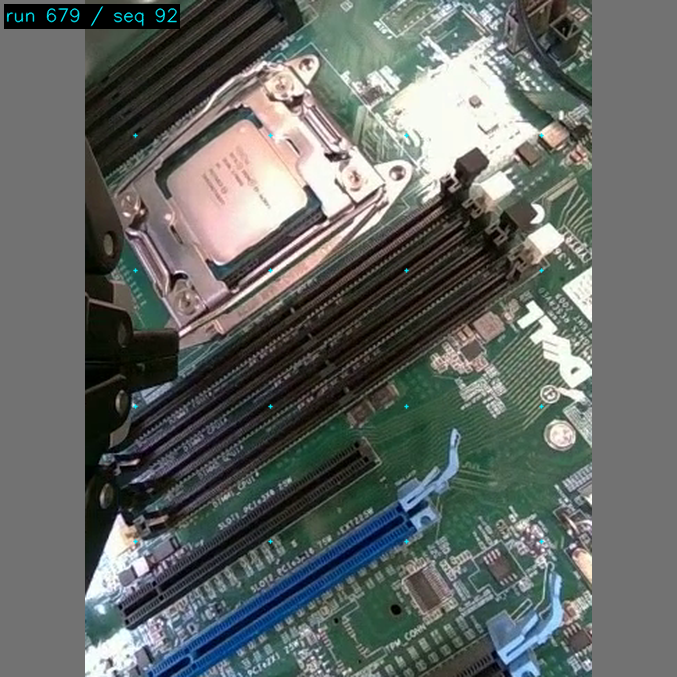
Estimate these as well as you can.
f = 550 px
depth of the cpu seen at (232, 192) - 18.1 centimeters
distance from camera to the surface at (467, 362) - 16.6 centimeters
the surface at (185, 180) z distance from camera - 18.6 centimeters
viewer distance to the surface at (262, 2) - 19.7 centimeters
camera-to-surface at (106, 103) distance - 20.6 centimeters
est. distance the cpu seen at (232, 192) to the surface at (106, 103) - 7.6 centimeters
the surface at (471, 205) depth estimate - 15.8 centimeters
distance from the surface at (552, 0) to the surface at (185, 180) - 13.0 centimeters
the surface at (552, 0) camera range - 16.5 centimeters
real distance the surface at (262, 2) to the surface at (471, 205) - 11.7 centimeters
